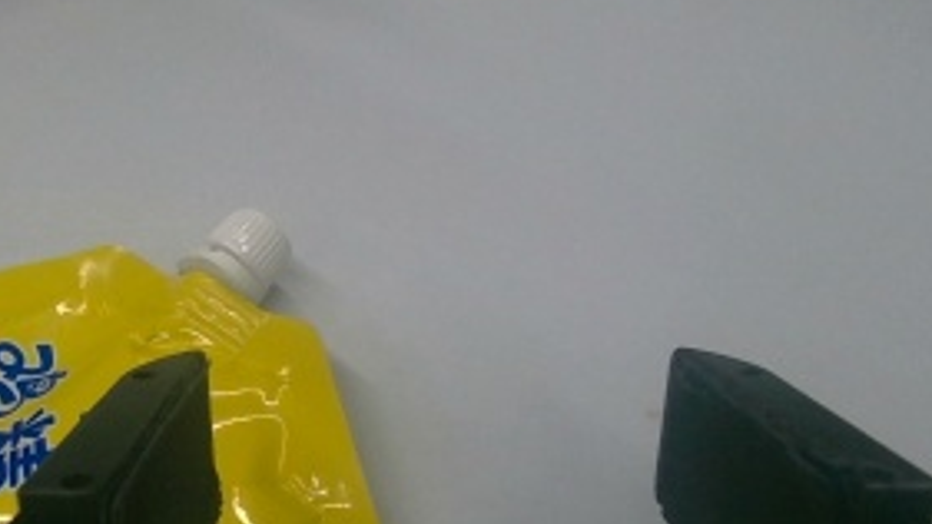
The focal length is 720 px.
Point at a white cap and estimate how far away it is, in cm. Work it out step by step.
Location: (240, 253)
Opposite edges: (213, 231), (271, 289)
Apparent size = √((271 − 213)² + (289 − 231)²) = 82 px
Actual size ≈ 2.0 cm
Distance from the camera = focal length × actual size / apparent size = 720 × 2.0 / 82 = 17.6 cm
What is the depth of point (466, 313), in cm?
18.9
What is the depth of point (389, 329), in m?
0.186
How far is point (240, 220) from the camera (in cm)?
17.9
